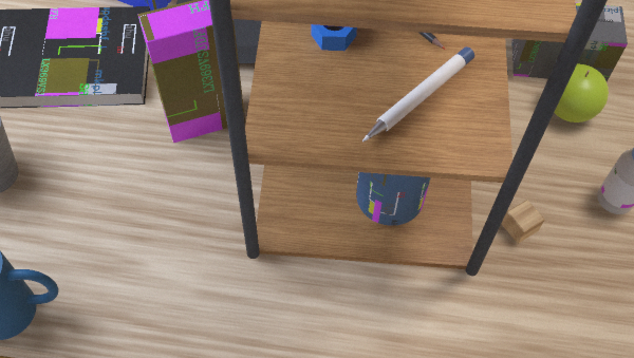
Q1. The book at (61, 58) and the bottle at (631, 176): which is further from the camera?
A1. The book.

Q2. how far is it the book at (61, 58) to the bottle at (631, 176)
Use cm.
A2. 68.3 cm.

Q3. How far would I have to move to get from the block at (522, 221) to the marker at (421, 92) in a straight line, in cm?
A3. 22.6 cm.

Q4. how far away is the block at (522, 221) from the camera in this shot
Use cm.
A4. 83.5 cm.

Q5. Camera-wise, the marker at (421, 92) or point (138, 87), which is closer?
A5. The marker at (421, 92).

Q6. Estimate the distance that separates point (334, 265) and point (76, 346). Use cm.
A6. 28.2 cm.

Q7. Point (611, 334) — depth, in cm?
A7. 80.1 cm.

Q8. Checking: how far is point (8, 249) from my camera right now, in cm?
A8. 84.2 cm.

